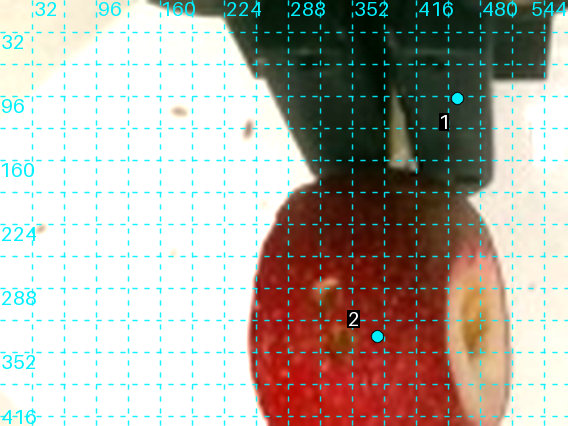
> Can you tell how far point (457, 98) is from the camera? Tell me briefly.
The camera is 3.2 in from point (457, 98).
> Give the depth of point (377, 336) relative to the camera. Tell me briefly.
Around 3.2 in.
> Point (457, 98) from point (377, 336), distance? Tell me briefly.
I'd say 0.9 in.
